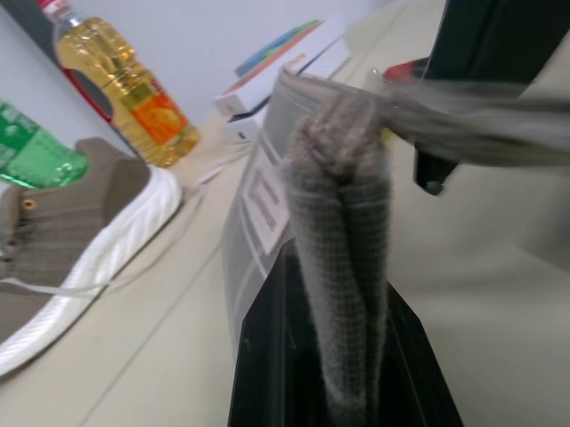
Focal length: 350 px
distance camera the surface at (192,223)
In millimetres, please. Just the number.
324
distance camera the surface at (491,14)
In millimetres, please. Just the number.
80
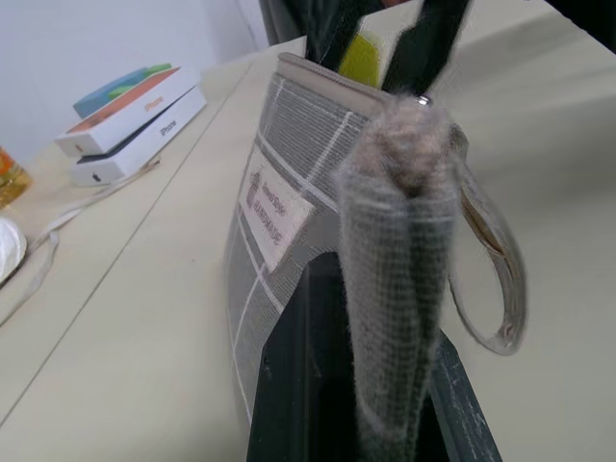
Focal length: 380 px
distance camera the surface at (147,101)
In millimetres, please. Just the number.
454
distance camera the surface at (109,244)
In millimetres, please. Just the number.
316
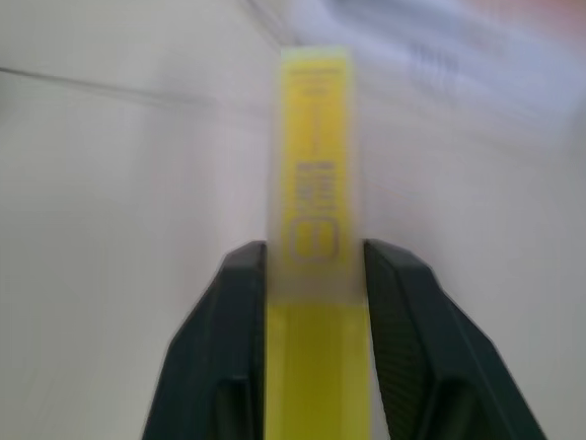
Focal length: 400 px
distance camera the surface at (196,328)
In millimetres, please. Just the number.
66
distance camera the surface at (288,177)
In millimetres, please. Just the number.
104
